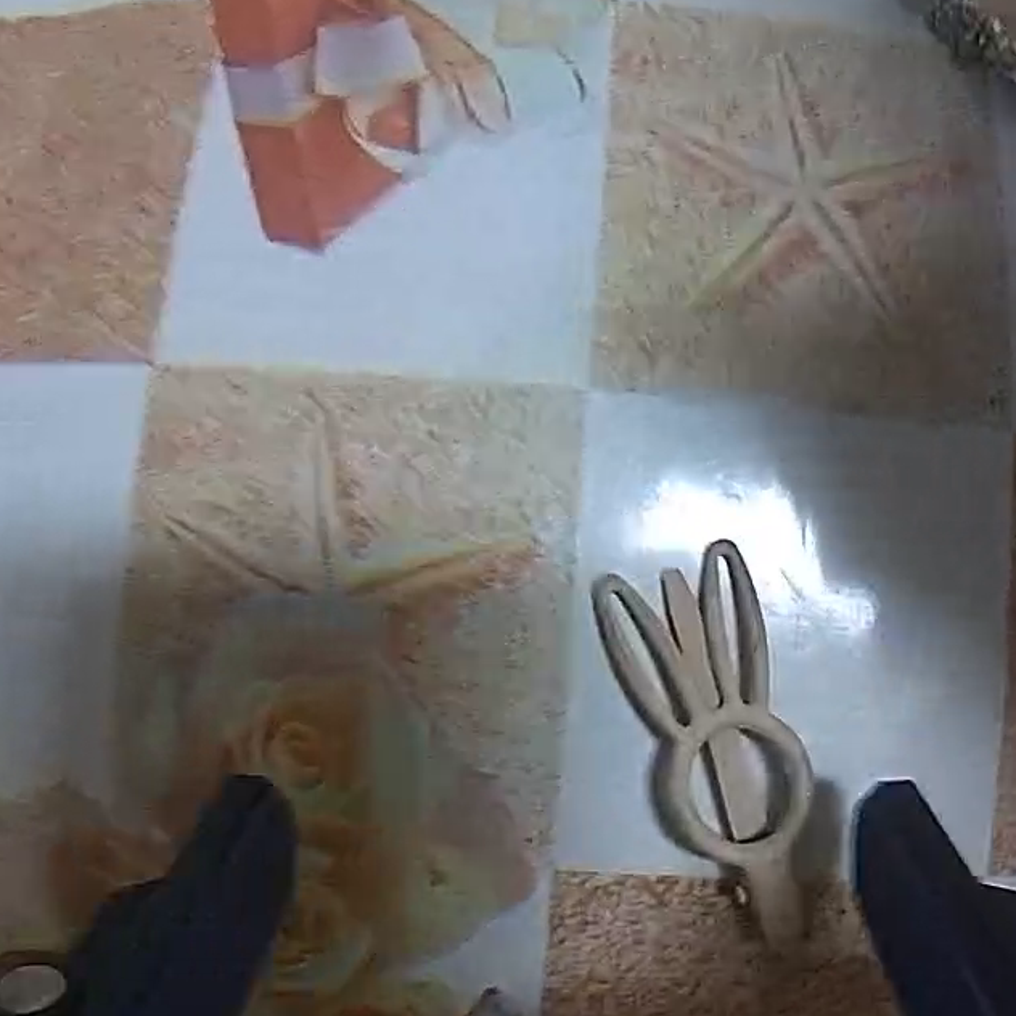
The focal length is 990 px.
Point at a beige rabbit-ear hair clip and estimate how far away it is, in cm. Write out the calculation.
Position in the image: (695, 672)
Edges: (653, 774), (793, 731)
Apparent span = √((793 - 653)² + (774 - 731)²) = 146 px
Real span ≈ 2.0 cm
Depth = focal length × real span / apparent span = 990 × 2.0 / 146 = 13.6 cm
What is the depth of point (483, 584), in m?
0.13
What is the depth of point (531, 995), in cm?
12.7
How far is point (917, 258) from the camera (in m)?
0.14
